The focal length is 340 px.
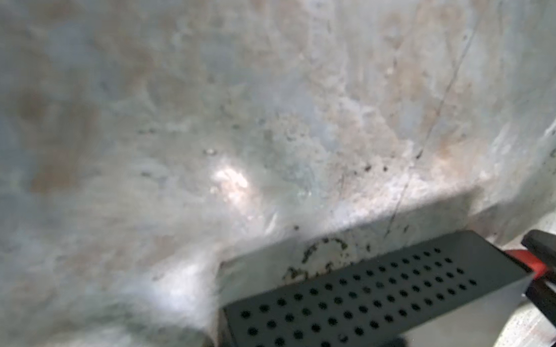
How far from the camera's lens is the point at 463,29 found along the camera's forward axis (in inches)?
3.26

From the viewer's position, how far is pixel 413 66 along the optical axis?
82 mm

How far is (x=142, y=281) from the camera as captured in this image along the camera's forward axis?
0.076 m

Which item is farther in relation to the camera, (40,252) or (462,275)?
(462,275)

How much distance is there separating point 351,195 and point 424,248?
0.043m

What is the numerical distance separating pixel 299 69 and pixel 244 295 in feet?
0.187

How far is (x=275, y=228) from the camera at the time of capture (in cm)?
8.6

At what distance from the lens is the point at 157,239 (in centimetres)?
7.3

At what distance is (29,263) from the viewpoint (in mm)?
64

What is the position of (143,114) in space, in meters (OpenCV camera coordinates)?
(-0.023, -0.010, 0.060)

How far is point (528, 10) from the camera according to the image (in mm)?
90

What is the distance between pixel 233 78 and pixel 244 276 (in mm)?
48

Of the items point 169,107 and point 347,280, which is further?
point 347,280

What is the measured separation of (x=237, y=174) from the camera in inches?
2.92

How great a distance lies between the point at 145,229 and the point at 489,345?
12.7cm

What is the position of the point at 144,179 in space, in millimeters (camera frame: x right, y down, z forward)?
(-25, 1, 66)

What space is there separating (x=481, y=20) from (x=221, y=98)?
0.232 ft

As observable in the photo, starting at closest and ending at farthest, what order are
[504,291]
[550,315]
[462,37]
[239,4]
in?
[239,4], [462,37], [504,291], [550,315]

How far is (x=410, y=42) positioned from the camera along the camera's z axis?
0.256 ft

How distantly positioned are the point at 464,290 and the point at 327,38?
8.3 centimetres

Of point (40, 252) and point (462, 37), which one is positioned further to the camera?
point (462, 37)

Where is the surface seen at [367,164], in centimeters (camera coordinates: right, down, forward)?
(2.4, -0.2, 9.0)

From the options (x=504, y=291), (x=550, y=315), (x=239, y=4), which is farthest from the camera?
(x=550, y=315)
